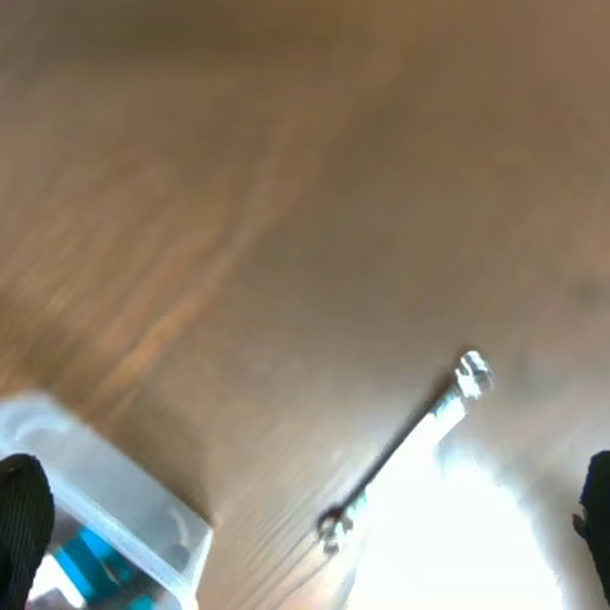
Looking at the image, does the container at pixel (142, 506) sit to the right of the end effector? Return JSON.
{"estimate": false}
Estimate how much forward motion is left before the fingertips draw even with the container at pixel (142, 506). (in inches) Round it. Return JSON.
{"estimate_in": 8}
